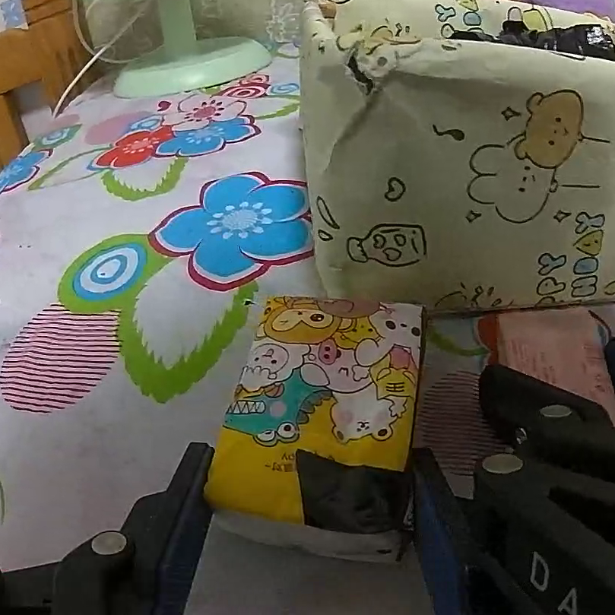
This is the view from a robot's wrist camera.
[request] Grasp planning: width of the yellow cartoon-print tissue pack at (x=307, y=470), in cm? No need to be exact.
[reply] 5 centimetres.
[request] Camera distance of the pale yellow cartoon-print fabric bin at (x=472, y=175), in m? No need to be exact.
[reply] 0.12 metres.
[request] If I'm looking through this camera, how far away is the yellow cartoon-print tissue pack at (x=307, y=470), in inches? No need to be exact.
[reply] 4 inches.
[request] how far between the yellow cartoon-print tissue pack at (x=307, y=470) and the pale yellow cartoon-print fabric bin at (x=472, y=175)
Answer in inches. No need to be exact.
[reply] 3 inches.
